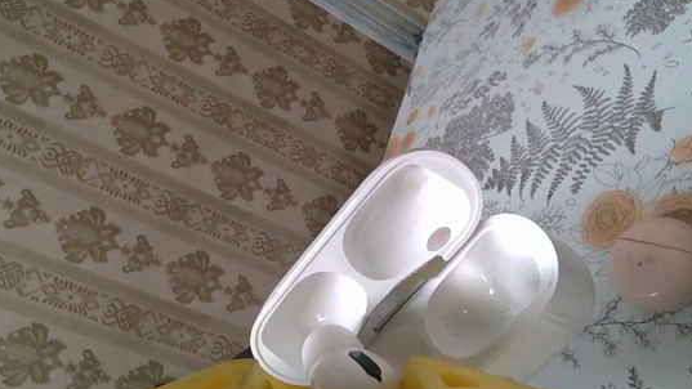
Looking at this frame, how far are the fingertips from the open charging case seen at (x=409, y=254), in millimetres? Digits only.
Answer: 27
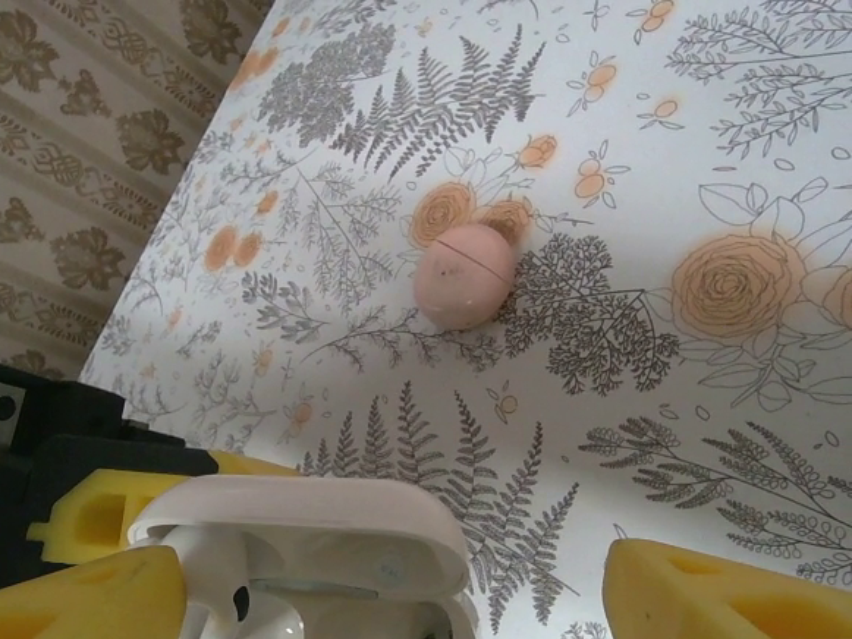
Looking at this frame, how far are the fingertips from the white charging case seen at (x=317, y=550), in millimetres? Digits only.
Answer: 13
